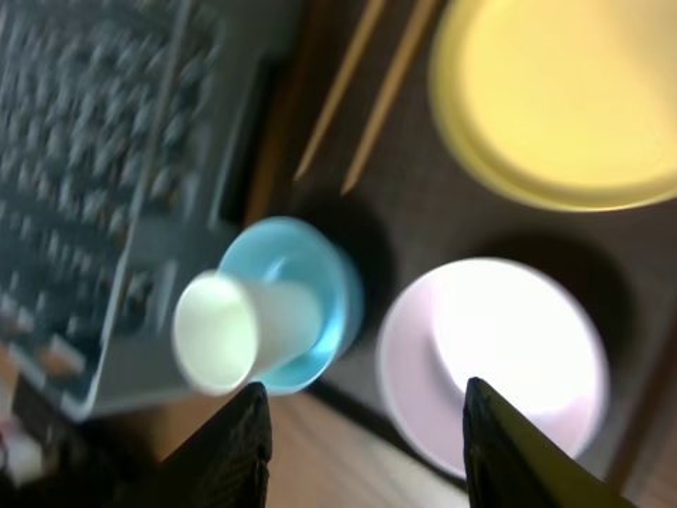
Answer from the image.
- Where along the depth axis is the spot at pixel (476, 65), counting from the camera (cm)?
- 29.4 cm.
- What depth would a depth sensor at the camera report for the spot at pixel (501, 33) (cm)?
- 28.6 cm.
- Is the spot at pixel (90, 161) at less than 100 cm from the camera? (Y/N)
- Y.
